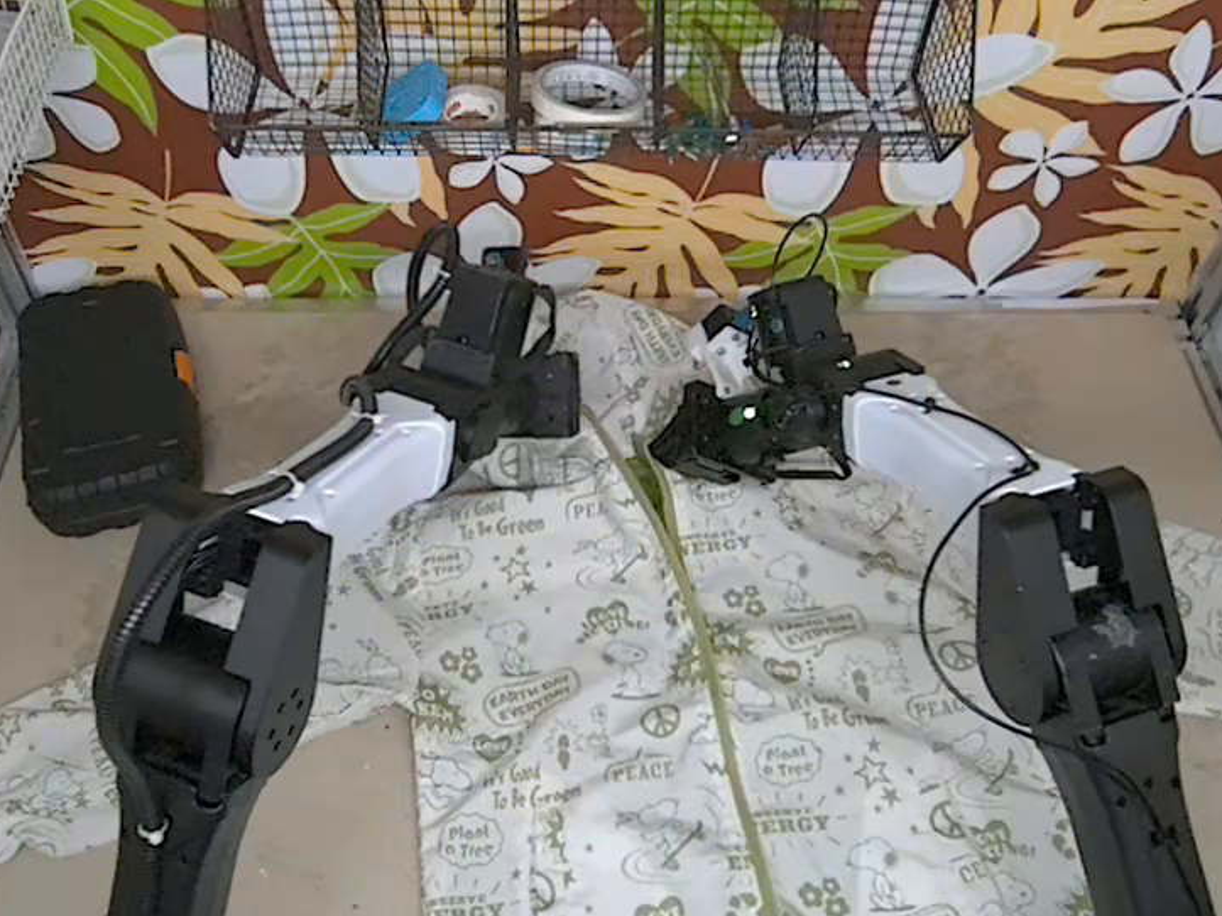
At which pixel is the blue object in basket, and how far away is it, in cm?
(416, 95), 95.2 cm
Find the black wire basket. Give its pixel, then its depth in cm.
(612, 21), 100.3 cm
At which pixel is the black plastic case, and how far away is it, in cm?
(105, 372), 110.6 cm
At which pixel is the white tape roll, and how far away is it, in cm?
(567, 92), 100.3 cm
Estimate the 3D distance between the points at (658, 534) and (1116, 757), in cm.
43.9
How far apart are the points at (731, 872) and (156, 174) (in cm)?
78.9
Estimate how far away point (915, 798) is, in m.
0.908
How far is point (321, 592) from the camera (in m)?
0.605
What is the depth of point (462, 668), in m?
0.973
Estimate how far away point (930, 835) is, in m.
0.892
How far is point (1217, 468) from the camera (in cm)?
112.7
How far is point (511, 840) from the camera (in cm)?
88.9
